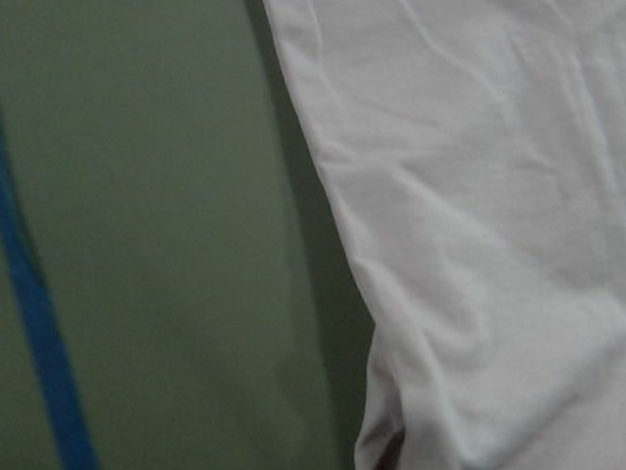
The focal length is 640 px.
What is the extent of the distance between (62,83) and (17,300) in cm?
7.2

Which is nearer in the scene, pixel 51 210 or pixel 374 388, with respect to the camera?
pixel 374 388

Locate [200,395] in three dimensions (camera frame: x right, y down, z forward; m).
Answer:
(-0.033, 0.047, 0.192)

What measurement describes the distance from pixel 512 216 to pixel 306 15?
97 mm

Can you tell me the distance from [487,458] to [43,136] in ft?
0.548

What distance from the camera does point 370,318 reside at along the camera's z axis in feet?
0.645

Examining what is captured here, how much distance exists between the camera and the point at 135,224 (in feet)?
0.668

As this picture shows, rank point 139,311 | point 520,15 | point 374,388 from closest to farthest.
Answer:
point 374,388, point 139,311, point 520,15

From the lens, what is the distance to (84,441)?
0.622 feet

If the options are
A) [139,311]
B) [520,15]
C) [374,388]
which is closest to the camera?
[374,388]

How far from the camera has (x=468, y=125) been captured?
0.207 metres

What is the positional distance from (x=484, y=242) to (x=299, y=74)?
0.269ft

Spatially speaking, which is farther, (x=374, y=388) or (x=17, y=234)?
(x=17, y=234)

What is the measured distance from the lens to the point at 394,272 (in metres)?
0.190

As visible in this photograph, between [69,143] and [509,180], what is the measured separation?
14.2cm

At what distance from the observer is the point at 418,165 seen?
20.4 cm

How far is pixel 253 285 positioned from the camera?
7.83 inches

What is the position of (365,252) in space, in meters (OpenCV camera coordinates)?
(0.016, 0.005, 0.193)

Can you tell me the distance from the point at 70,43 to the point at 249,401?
0.132 metres

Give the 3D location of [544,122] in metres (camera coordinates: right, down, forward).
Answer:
(0.077, -0.037, 0.208)

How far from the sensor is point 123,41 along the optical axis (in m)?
0.218

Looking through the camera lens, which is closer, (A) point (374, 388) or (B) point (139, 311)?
(A) point (374, 388)

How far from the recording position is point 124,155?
0.209 meters
